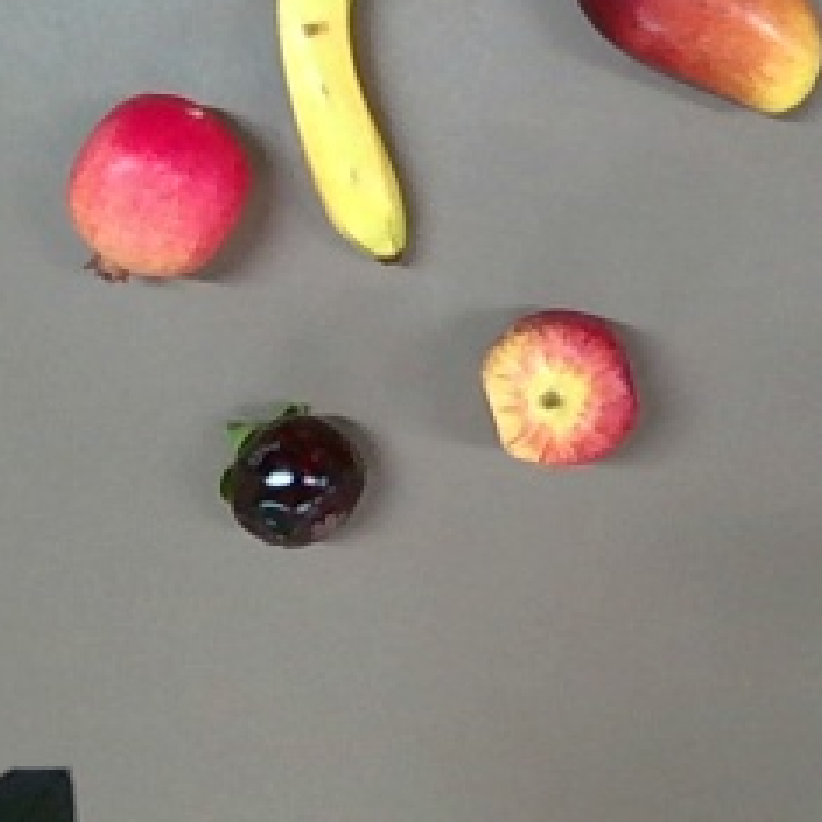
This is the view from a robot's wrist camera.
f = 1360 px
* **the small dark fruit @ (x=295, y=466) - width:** 6.2cm
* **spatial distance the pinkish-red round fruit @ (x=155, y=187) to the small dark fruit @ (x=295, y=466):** 13.6cm
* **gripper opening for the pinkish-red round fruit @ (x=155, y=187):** 7.5cm
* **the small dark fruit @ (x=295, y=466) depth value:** 60.3cm
